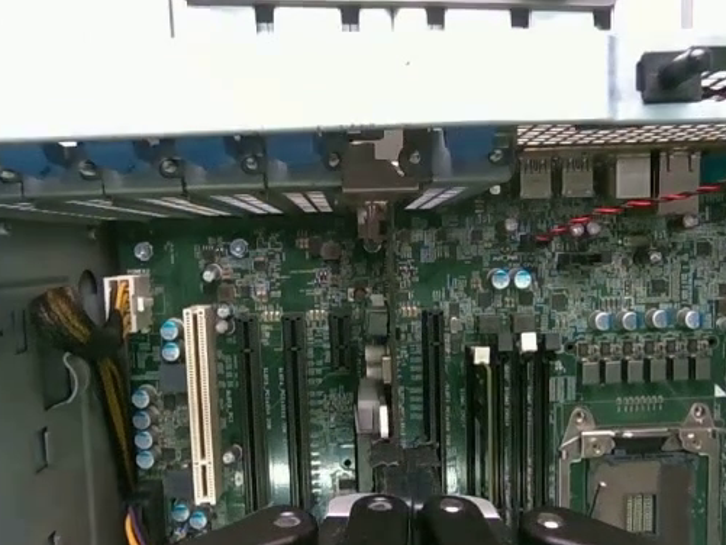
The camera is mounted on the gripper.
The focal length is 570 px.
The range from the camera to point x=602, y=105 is 10.4 cm.
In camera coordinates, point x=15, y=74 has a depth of 10.2 cm.
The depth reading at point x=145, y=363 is 25.4 cm.
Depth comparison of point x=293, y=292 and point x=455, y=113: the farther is point x=293, y=292.
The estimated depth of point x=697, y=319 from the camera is 25.0 cm.
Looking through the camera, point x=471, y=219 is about 25.4 cm away.
